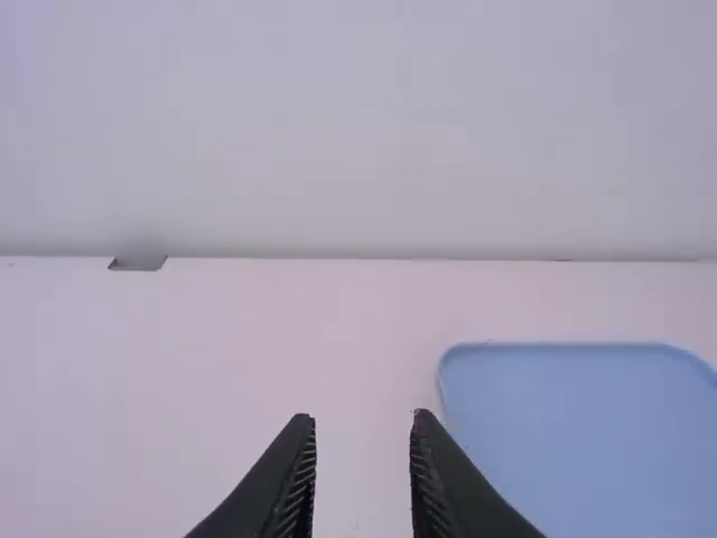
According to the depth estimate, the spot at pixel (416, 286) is 0.535 m from the camera.
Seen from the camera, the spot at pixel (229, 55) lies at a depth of 0.459 m.
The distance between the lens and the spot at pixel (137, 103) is 0.483 m.
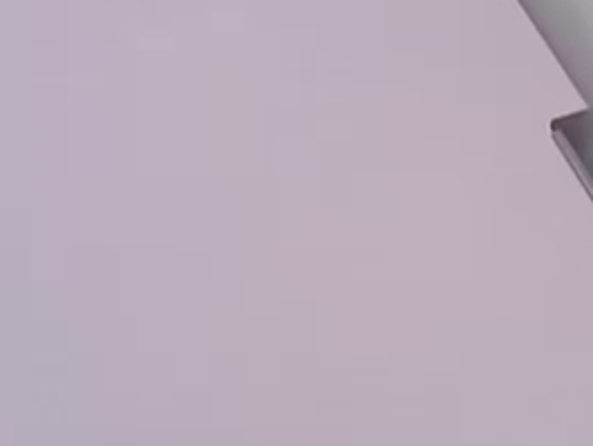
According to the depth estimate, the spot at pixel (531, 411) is 0.316 m from the camera.
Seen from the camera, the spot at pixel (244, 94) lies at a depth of 0.352 m.
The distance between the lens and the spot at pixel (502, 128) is 0.383 m.
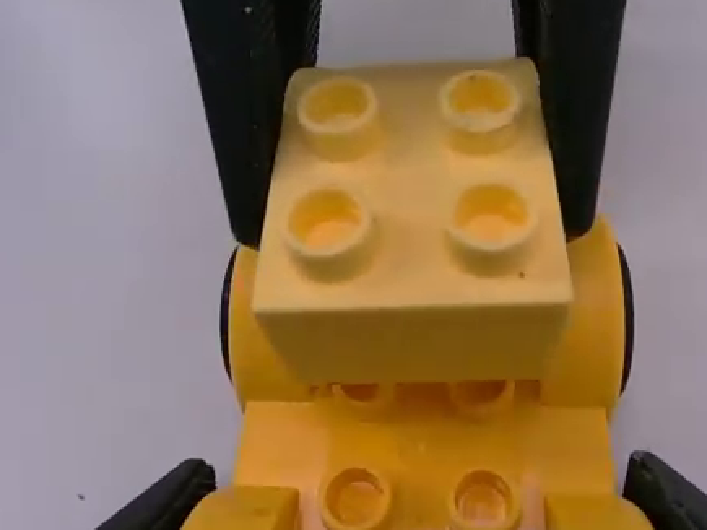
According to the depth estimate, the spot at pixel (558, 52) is 0.067 m from the camera.
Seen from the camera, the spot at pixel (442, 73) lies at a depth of 0.079 m.
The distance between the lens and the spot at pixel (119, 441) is 0.115 m.
